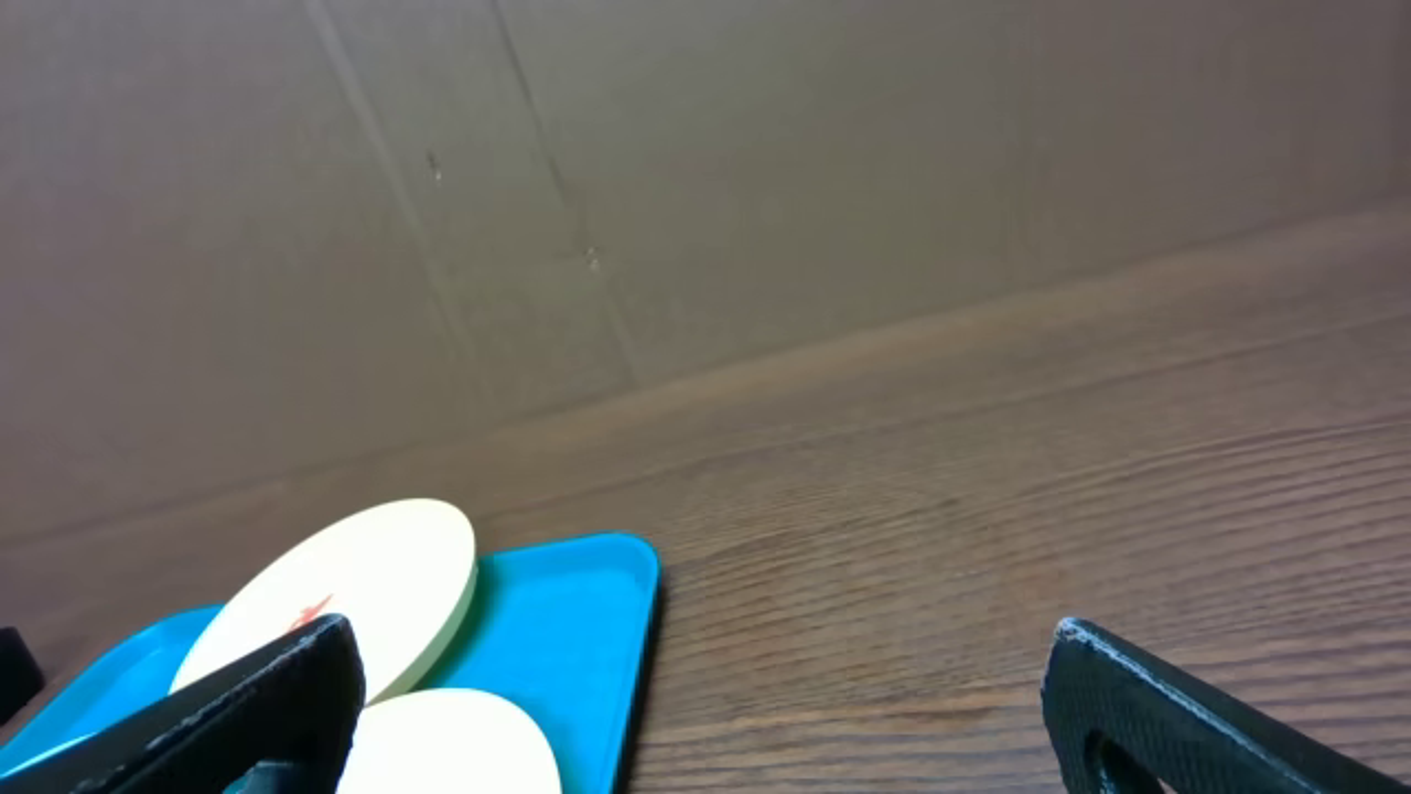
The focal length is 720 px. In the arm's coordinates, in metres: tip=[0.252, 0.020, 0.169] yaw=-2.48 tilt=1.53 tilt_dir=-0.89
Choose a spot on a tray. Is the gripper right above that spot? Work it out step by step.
Tray: at (545, 649)
Where the gripper would land: below the image
Error right in the image ≈ -0.145 m
Error up in the image ≈ 0.207 m
Image right, in the arm's axes = (cos(yaw), sin(yaw)) = (cos(-2.48), sin(-2.48)) = (-0.789, -0.614)
Image up, in the arm's axes = (-sin(yaw), cos(yaw)) = (0.614, -0.789)
Move = error right · image right + error up · image up = -0.145 · (-0.789, -0.614) + 0.207 · (0.614, -0.789) = (0.242, -0.074) m
New position = tip + move = (0.252, 0.020) + (0.242, -0.074) = (0.494, -0.054) m
Distance to move = √(0.242² + (-0.074)²) = 0.253 m
Lined up (within 0.02 m)? 0.253 ≥ 0.02, so no
